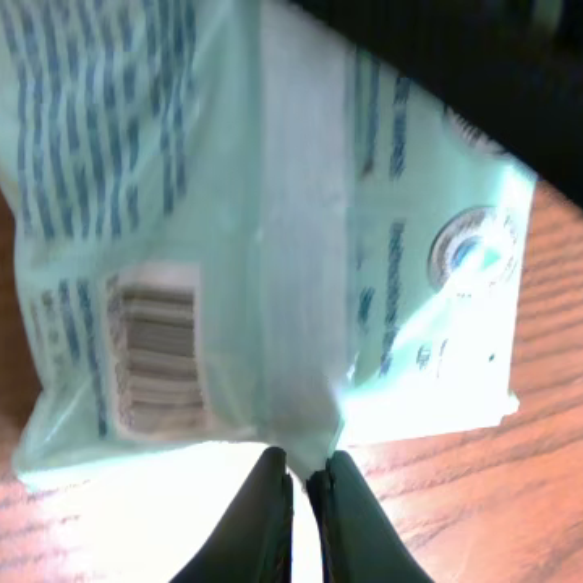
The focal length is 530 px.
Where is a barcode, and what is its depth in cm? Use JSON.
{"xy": [161, 405], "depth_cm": 8.7}
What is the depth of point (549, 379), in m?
0.124
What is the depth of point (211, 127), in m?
0.073
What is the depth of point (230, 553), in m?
0.060
